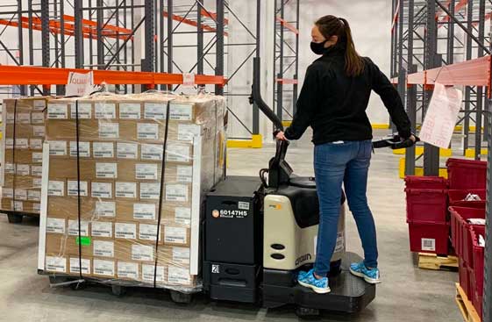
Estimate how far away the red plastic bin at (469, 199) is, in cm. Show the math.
Edge pixels: (448, 198), (485, 199)
Physical size ≈ 35.4 cm
Apparent size = √((485 - 448)² + (199 - 198)²) = 37 px
Focal length ≈ 540 px
Distance = focal length · physical size / apparent size = 540 · 35.4 / 37 = 516.6 cm
